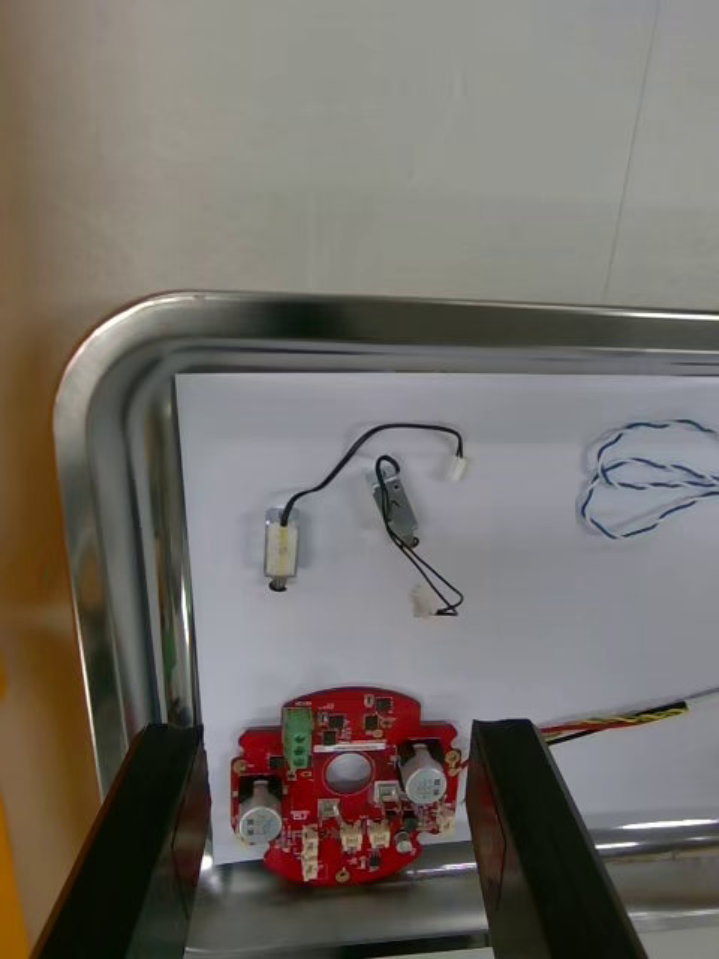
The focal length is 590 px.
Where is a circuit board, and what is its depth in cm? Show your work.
Position in the image: (351, 784)
Edges: (231, 786), (457, 786)
Span in the image = 457 - 231 = 226 px
True span: about 9.1 cm
Depth = focal length * true span / span in the image = 590 * 9.1 / 226 = 23.8 cm
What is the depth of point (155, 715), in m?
0.204
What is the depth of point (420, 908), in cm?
24.8
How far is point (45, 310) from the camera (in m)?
0.172
